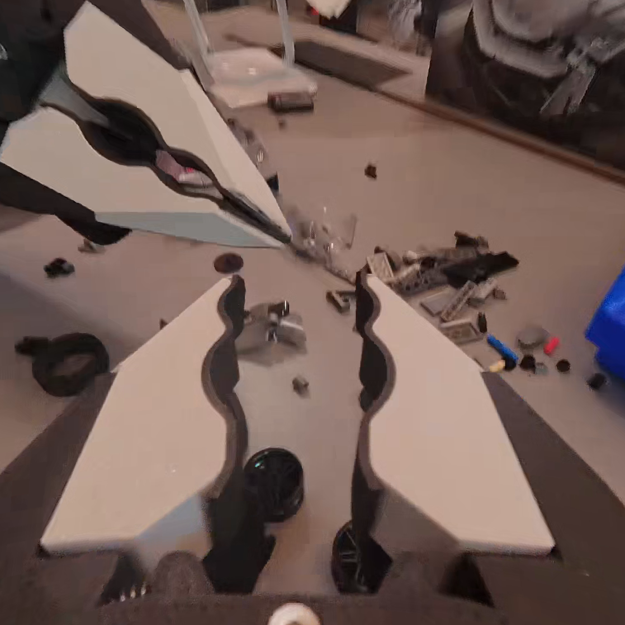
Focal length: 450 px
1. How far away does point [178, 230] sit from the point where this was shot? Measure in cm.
15.6 cm
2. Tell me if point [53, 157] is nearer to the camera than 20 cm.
Yep
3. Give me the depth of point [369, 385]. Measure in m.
0.111 m
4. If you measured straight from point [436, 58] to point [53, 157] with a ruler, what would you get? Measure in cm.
58.0 cm
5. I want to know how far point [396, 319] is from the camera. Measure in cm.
11.0 cm
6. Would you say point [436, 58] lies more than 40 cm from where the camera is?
Yep
